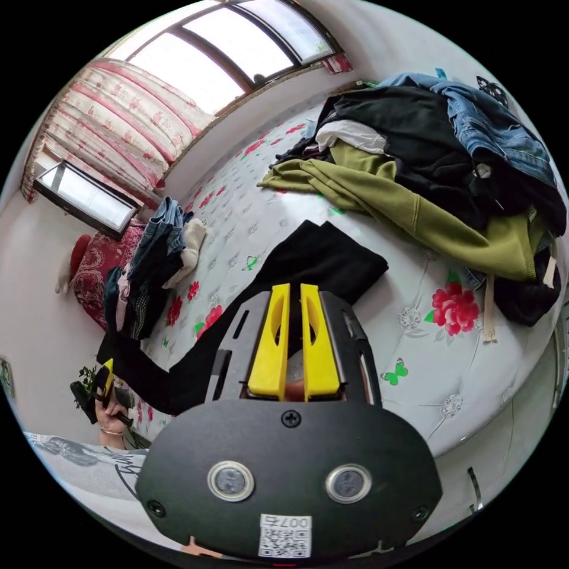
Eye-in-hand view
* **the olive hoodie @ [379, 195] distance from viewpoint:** 0.199 m
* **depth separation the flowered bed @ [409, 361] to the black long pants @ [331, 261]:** 0.086 m
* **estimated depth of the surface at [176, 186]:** 1.206 m
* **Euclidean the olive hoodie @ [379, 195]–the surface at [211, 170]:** 1.605 m
